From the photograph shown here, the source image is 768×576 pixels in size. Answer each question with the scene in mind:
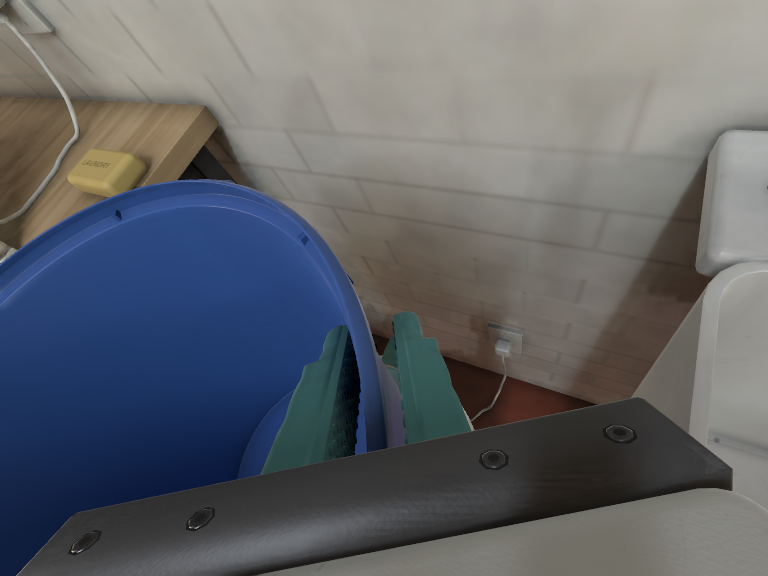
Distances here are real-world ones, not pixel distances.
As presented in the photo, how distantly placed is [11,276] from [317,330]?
0.193 metres

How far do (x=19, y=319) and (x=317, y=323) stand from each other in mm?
183

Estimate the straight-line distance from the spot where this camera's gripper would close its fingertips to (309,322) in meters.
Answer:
0.137

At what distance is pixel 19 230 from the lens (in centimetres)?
48.4

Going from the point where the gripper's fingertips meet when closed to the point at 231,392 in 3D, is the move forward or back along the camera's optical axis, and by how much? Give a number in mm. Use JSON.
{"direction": "forward", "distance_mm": 186}

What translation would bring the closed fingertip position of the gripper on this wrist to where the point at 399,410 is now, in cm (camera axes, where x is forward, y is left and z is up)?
(1.5, -1.1, -3.8)

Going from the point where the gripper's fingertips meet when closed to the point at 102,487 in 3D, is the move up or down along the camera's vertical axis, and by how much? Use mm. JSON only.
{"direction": "down", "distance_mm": 120}

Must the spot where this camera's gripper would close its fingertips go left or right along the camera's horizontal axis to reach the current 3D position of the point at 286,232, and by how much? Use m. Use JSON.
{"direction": "left", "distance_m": 0.041}

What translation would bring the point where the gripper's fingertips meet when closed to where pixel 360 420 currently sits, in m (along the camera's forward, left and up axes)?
(0.196, 0.020, -0.105)

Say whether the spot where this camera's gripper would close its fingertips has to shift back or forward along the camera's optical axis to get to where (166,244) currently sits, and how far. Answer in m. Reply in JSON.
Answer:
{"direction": "forward", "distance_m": 0.057}

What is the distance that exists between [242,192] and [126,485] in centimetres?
26.1

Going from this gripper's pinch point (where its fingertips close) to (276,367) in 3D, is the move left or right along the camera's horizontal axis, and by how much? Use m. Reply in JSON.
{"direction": "left", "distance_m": 0.103}

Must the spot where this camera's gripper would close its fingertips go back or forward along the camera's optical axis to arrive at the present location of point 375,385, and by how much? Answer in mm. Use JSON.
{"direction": "back", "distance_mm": 66}

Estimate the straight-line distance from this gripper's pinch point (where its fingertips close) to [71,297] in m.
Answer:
0.206

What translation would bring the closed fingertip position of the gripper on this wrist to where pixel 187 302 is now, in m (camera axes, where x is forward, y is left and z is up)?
(0.101, 0.142, 0.015)

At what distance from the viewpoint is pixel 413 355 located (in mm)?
132

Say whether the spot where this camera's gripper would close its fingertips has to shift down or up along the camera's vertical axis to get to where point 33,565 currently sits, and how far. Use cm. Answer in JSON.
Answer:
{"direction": "down", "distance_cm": 2.0}

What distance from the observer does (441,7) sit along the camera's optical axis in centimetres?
28.4

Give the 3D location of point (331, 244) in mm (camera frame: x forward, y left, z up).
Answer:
(746, 102, 84)

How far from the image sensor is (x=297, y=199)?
2.092 ft
